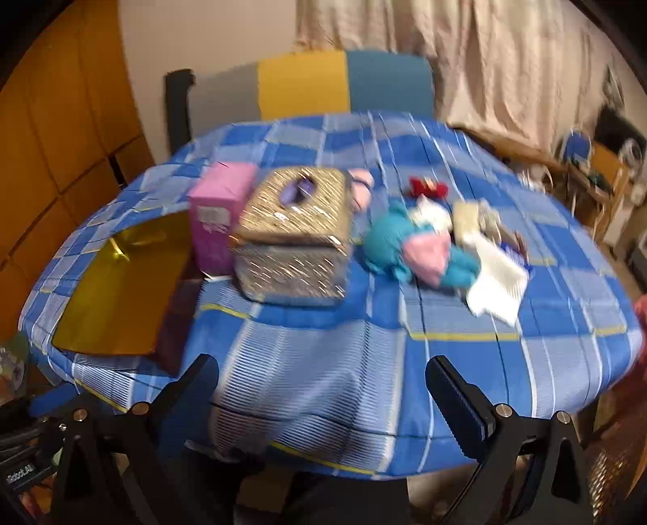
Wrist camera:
Looking through the camera, the teal-and-pink plush toy near (417, 246) is about 277 mm away.
In this photo, of the surface at (403, 477) and the surface at (216, 181), the one closer to the camera is the surface at (403, 477).
From the camera's viewpoint, the farther of the surface at (409, 106) and the glittery silver tissue box near (295, 238) is the surface at (409, 106).
From the lens, the surface at (377, 408) is about 201 mm away.
